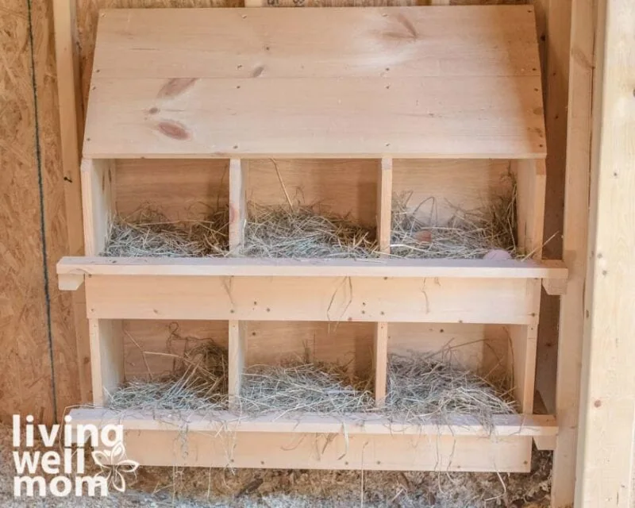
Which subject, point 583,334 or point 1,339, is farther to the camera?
point 1,339

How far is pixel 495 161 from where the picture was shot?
94.0 inches

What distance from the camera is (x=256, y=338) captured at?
2500 mm

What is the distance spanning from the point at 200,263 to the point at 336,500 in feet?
3.72

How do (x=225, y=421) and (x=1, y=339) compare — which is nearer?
(x=225, y=421)

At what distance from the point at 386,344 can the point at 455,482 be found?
0.75m

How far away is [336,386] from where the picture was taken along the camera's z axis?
2.36 metres

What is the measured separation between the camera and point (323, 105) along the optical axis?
2.13 metres

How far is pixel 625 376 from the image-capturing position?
78.2 inches

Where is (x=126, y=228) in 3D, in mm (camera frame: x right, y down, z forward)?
(-720, -94, 2373)

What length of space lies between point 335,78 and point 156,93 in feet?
2.02

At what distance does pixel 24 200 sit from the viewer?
2549mm

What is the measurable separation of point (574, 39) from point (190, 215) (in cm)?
150

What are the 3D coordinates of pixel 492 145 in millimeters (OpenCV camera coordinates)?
(578, -358, 2078)

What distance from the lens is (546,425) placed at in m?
2.16

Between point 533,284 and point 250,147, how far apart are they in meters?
1.05

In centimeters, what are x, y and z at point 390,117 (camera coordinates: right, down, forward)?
(24, -46, 211)

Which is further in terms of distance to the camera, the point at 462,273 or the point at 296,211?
the point at 296,211

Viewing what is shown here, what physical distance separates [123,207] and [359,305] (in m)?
1.03

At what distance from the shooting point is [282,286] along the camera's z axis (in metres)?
2.12

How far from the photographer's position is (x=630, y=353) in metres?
1.98
